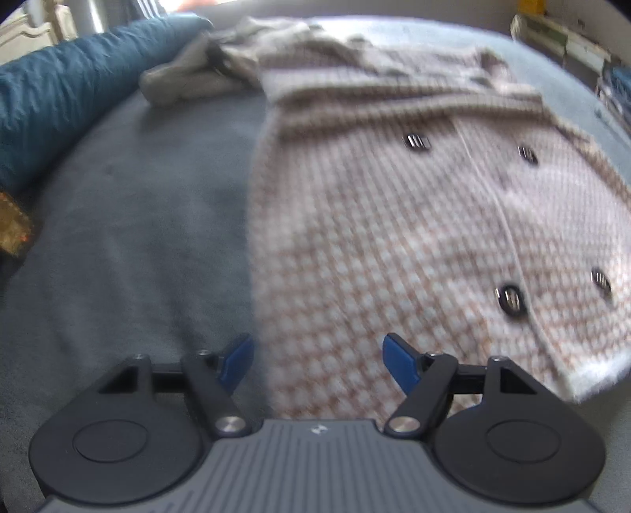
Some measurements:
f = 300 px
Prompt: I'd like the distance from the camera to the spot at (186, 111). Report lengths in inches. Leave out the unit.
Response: 16.7

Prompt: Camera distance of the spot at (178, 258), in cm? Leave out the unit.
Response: 25.7

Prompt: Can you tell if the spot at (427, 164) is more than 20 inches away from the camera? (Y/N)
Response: N

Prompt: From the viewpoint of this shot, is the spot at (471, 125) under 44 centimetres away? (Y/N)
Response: Y

